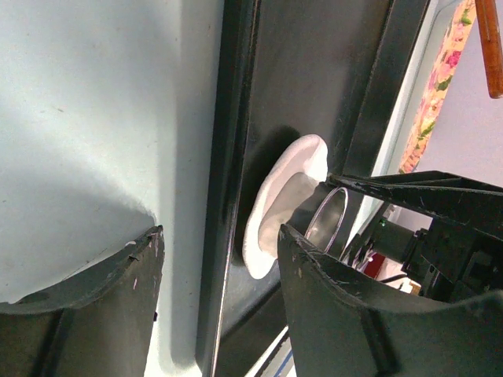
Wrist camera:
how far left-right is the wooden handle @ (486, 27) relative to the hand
My estimate is 27.7 cm to the right.

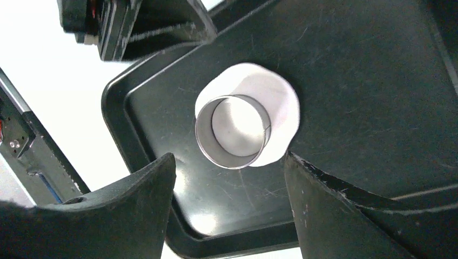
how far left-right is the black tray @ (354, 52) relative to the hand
My estimate is 10.5 cm to the right.

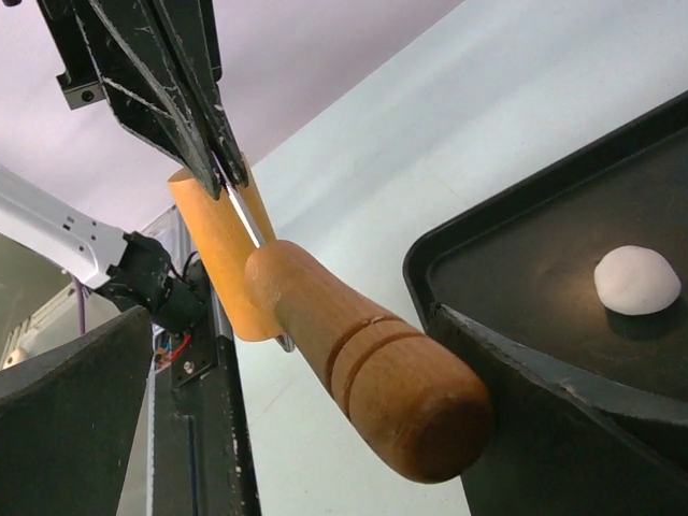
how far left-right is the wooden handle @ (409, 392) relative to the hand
My estimate is 2.3 cm to the right.

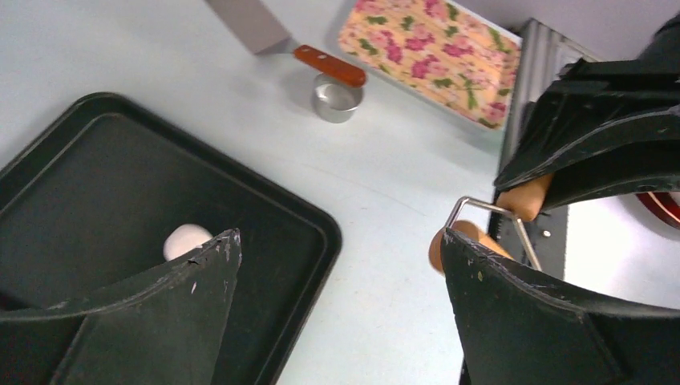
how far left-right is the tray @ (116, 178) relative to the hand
My estimate is 25.4 cm to the left.

